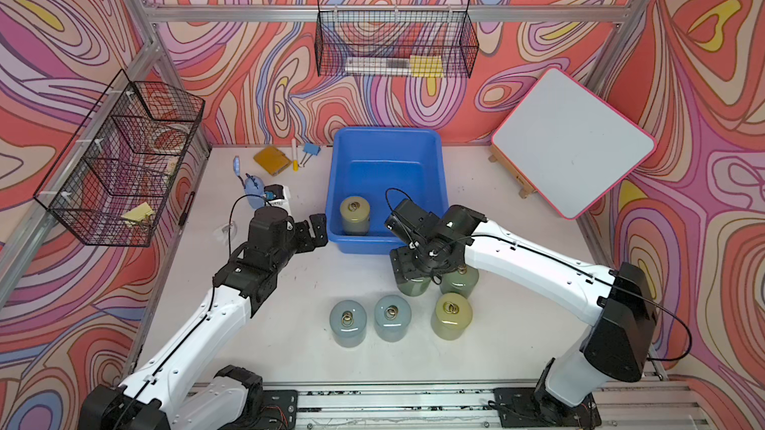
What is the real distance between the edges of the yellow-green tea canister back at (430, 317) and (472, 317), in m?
0.09
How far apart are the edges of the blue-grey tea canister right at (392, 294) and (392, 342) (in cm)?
11.9
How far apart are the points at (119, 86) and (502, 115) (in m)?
1.03
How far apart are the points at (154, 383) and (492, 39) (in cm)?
101.3
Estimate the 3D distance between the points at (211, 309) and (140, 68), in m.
0.65
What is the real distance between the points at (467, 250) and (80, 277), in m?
0.74
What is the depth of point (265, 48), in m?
1.00
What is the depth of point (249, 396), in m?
0.65
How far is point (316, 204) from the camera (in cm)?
107.2
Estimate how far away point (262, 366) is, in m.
0.84
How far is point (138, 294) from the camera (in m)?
0.91
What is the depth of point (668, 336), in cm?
82.5
